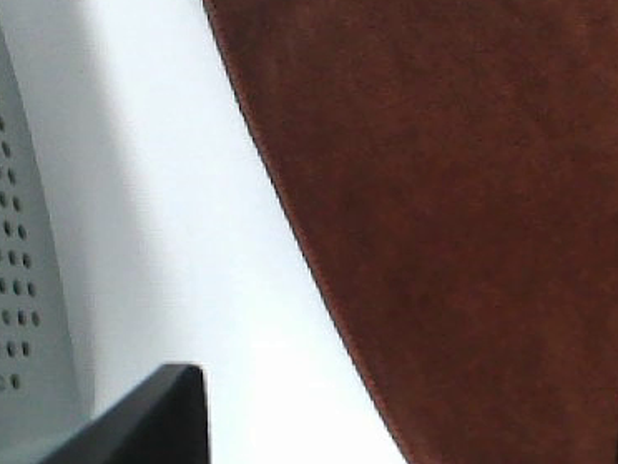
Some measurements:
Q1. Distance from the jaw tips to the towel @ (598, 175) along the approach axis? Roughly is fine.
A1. roughly 8 inches

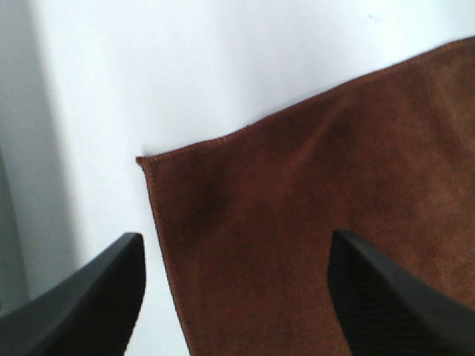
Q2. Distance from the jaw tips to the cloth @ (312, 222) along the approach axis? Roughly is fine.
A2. roughly 4 inches

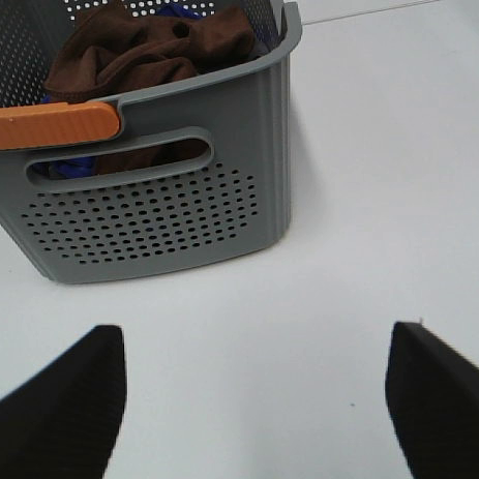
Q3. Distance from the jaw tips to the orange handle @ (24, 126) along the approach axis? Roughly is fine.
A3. roughly 8 inches

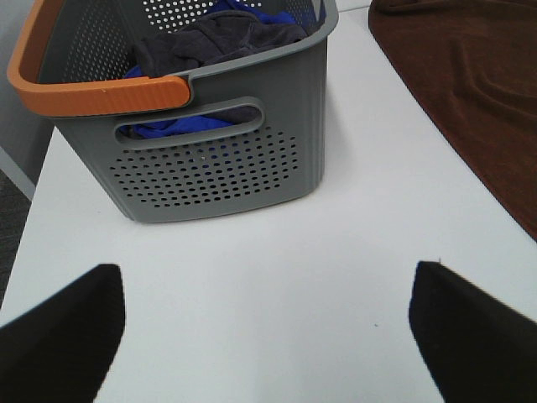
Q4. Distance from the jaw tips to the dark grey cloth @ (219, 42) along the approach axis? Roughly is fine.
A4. roughly 17 inches

